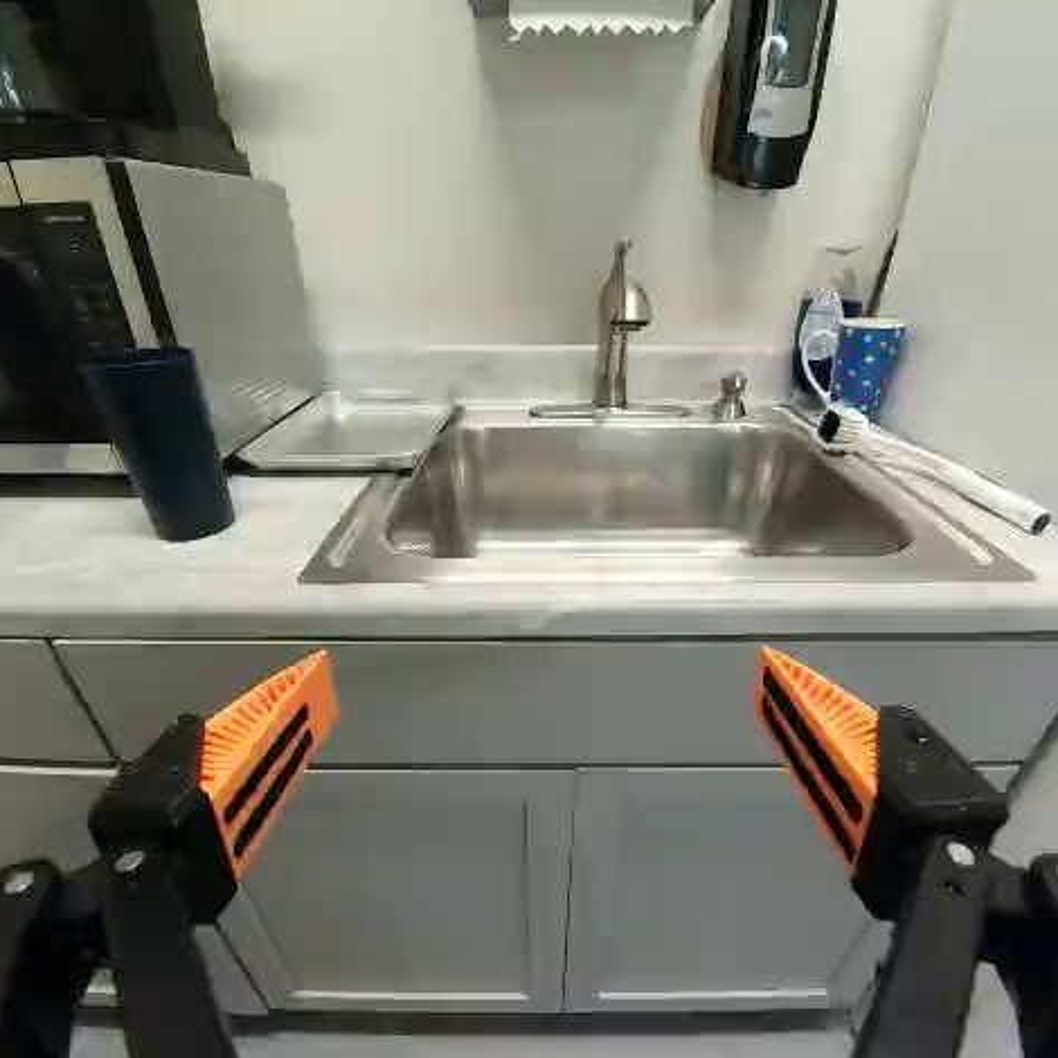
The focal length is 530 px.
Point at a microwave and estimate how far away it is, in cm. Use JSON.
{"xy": [169, 266], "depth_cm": 48.7}
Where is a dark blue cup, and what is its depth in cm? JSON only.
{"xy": [160, 446], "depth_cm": 44.5}
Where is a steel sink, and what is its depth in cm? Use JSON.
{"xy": [620, 489], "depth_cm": 80.7}
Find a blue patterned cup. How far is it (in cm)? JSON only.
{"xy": [865, 365], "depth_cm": 71.1}
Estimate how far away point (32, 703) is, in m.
0.459
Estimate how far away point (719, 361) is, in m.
0.850
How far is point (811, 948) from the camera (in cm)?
63.1
